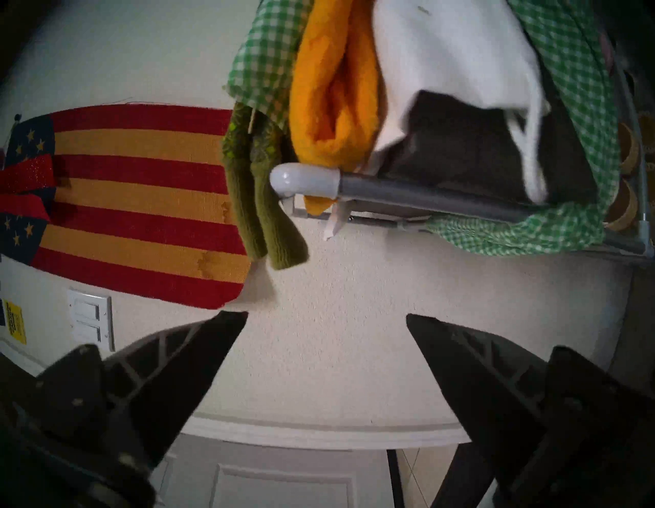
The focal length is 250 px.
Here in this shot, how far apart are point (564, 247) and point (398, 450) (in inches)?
51.25

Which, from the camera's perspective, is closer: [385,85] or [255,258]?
[385,85]

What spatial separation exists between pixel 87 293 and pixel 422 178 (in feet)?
1.974

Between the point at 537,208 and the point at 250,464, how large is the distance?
1337mm

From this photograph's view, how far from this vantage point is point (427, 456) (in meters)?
0.788

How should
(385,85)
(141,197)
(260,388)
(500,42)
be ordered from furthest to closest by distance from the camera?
(260,388) > (141,197) > (385,85) > (500,42)

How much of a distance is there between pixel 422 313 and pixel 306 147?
0.430 meters

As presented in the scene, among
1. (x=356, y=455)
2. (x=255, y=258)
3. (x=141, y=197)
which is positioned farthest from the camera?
(x=356, y=455)

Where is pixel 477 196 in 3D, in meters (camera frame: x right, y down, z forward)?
(0.082, -0.030, 0.128)

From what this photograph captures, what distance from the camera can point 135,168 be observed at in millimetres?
390

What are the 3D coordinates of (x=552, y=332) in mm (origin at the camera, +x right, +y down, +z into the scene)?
(519, 183, 481)

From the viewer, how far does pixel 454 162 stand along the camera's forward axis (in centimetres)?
9.7

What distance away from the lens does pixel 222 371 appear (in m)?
0.440

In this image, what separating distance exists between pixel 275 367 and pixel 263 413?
104 millimetres

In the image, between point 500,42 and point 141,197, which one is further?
point 141,197

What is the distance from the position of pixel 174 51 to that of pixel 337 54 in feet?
1.640

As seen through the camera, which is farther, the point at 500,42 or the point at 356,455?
the point at 356,455

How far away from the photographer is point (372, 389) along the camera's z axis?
0.461 m

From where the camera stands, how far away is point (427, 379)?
1.533ft

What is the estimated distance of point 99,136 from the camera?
0.379m

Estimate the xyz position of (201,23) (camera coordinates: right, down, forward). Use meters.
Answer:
(-0.236, -0.436, 0.379)

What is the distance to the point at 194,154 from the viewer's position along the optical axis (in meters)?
0.397

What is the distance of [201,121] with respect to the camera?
39.3cm
